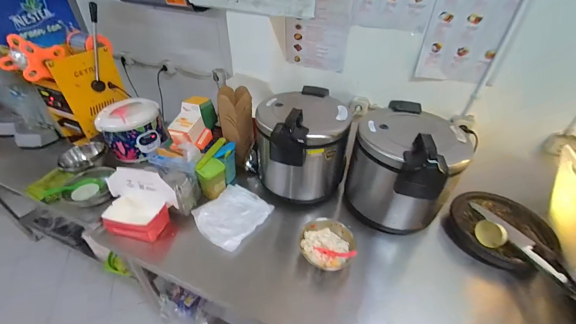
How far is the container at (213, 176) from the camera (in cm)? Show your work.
Endpoints: (211, 158), (211, 200)
Real size ≈ 17.0 cm
Size in pixels = 200 − 158 = 42 px
Focal length ≈ 260 px
Distance = focal length × real size / size in pixels = 260 × 17.0 / 42 = 105.2 cm
